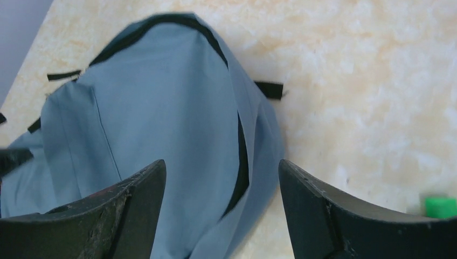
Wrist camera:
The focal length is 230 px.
[request] what's the side-to-side gap from the fingers to the bag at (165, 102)
[reply] 6.9 cm left.
[request] what's the side-to-side gap from the fingers to the green-capped marker
[reply] 22.1 cm right.
[request] If the hand keeps moving straight where it points, how far until the fingertips are level with the green-capped marker?
[reply] 1.2 cm.
